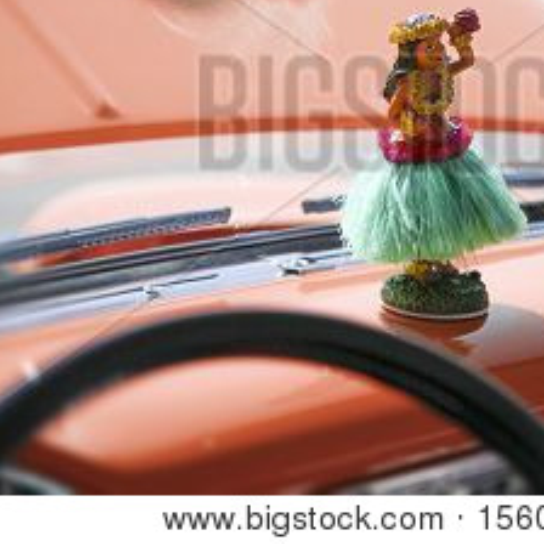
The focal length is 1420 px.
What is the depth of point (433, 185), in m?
1.148
